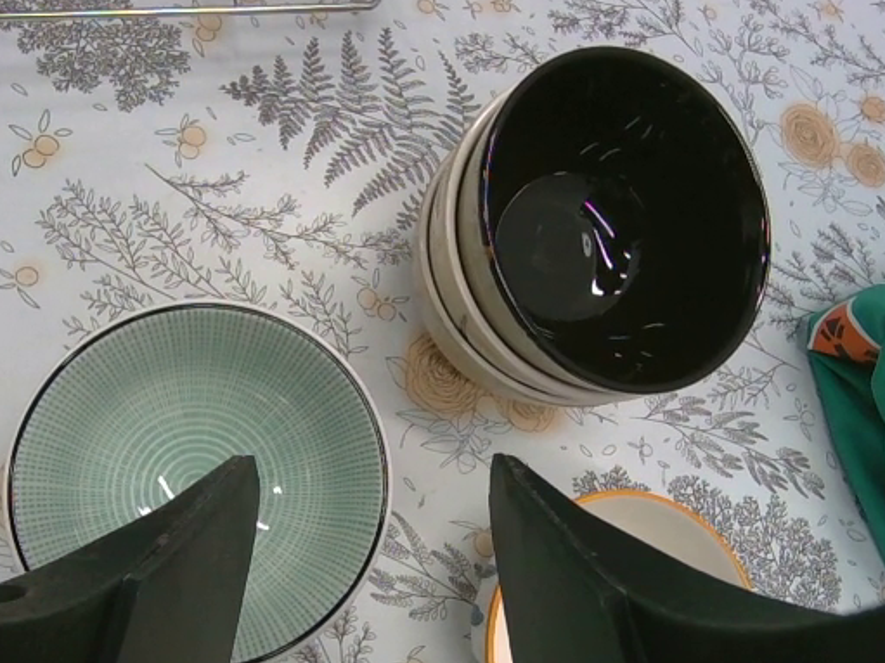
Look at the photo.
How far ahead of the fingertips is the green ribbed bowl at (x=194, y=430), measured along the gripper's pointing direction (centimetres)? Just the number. 7
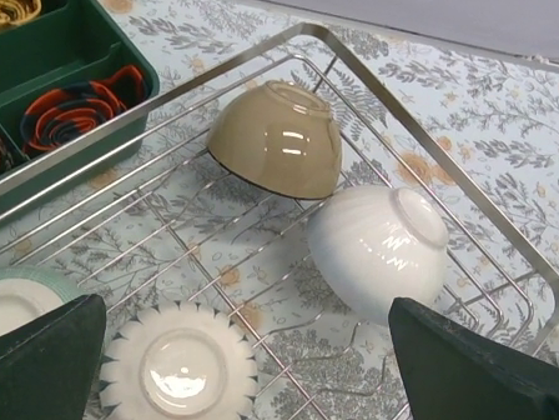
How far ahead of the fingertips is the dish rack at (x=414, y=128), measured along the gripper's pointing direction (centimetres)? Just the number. 25
